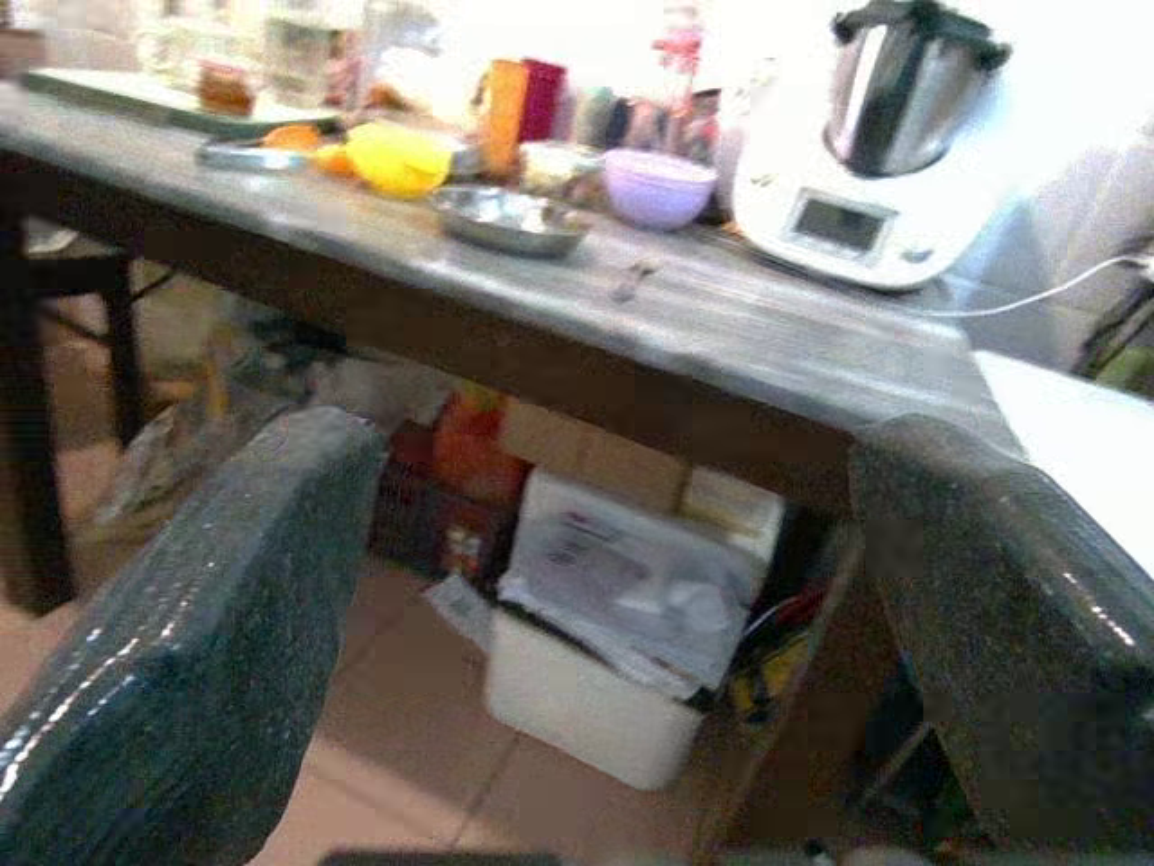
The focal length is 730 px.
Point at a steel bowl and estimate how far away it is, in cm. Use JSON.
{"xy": [511, 230], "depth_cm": 63.1}
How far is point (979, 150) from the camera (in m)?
0.81
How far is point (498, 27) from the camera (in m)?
1.17
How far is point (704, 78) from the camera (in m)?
0.96
